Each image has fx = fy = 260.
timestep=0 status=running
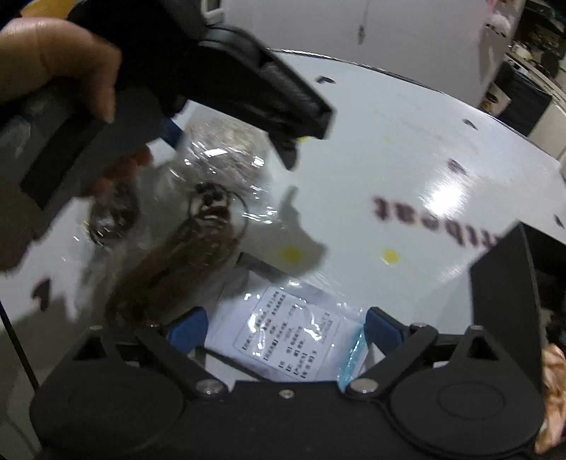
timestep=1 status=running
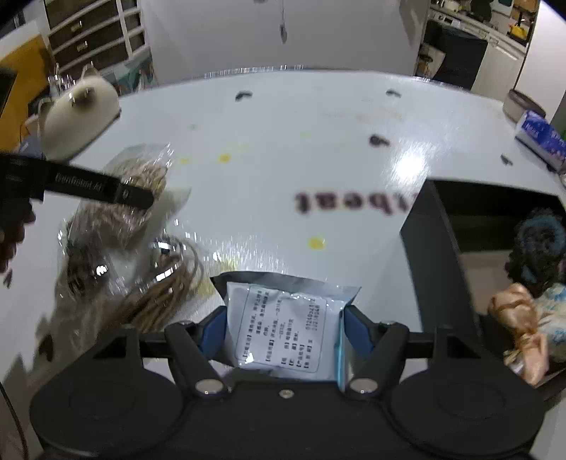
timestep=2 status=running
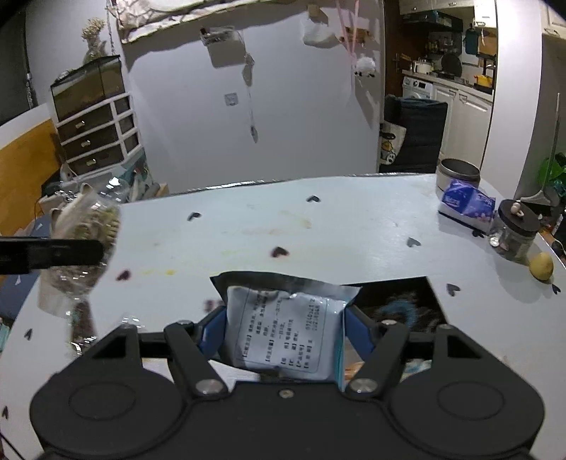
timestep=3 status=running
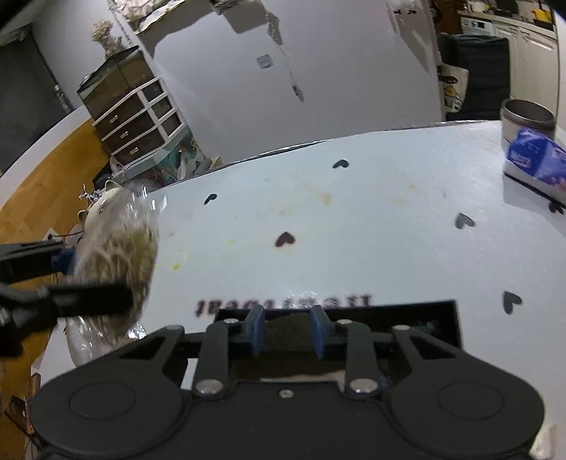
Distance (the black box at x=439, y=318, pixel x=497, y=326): 9.2 cm
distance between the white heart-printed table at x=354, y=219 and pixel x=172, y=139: 100.6 cm
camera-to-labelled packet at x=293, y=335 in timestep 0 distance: 15.1 cm
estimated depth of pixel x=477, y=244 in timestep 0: 20.6 cm
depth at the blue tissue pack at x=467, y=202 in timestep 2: 43.0 cm
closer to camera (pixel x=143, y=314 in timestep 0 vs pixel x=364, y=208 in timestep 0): pixel x=143, y=314 in timestep 0
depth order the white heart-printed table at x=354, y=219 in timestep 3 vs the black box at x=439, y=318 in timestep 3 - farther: the white heart-printed table
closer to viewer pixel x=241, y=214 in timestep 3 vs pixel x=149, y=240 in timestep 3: pixel x=149, y=240 in timestep 3
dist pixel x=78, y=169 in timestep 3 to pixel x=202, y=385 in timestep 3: 151.0 cm
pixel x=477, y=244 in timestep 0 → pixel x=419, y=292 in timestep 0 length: 9.5 cm
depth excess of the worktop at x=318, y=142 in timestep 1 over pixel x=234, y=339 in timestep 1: 18.0 cm
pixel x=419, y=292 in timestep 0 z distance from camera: 17.8 cm
